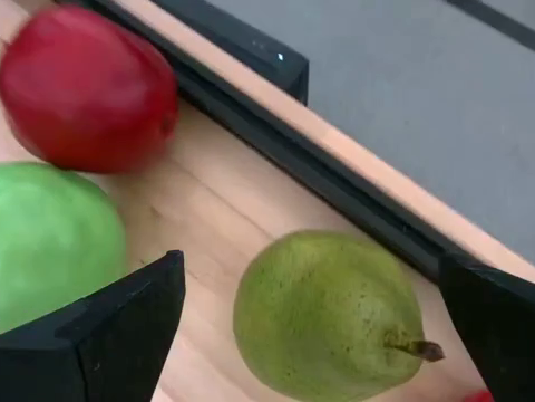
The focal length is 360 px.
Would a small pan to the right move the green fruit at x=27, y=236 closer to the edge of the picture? Yes
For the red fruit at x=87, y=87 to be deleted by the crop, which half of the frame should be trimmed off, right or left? Left
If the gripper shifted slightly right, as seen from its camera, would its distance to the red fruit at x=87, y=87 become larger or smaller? Larger
